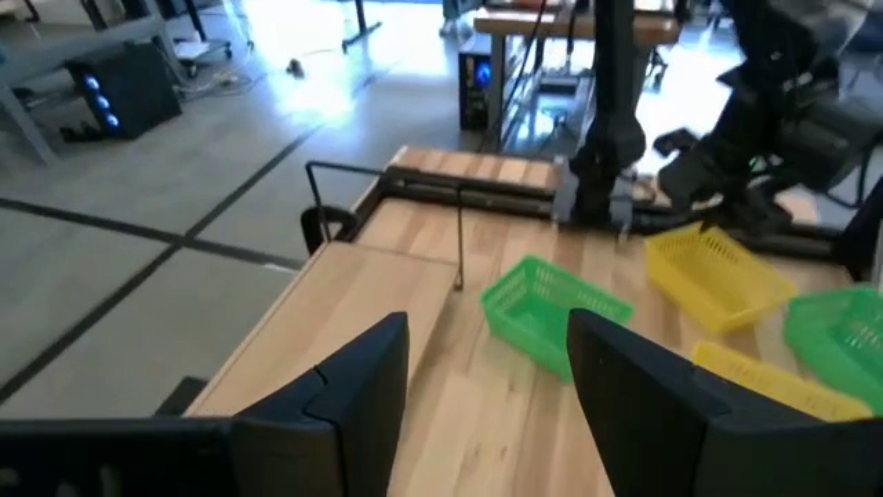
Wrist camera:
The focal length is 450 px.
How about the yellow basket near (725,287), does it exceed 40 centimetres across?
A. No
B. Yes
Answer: A
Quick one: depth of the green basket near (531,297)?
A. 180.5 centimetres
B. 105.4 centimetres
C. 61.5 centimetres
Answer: C
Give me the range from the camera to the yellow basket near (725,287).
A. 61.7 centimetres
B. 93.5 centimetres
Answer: A
